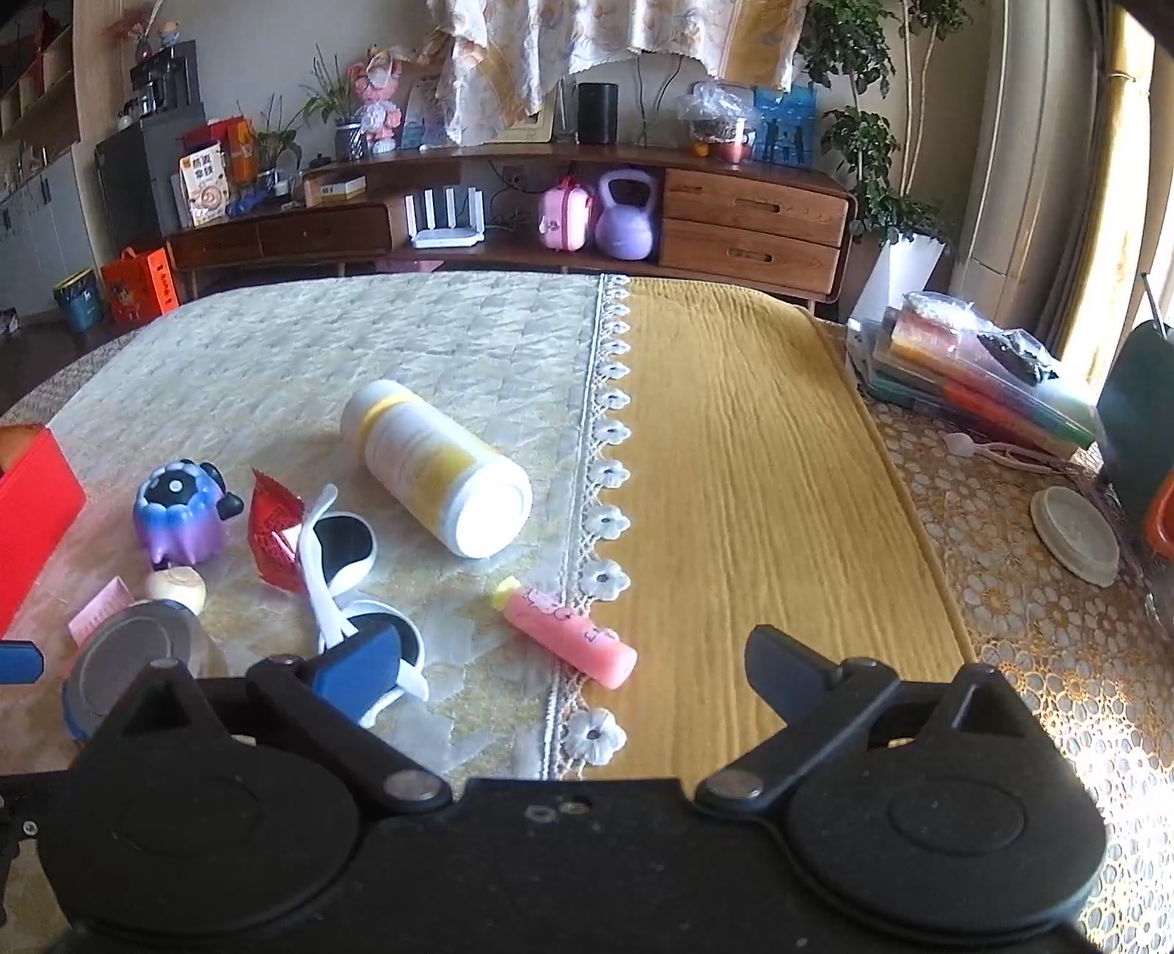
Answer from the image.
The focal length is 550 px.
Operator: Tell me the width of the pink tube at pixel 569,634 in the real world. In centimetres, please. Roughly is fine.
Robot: about 2 centimetres
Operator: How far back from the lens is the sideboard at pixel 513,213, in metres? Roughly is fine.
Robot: about 1.68 metres
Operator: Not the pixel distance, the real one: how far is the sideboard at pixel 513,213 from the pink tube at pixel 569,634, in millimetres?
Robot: about 1819 millimetres
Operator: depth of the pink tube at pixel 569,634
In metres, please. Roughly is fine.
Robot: about 0.19 metres
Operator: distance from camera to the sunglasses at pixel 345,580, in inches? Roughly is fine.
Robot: about 9 inches
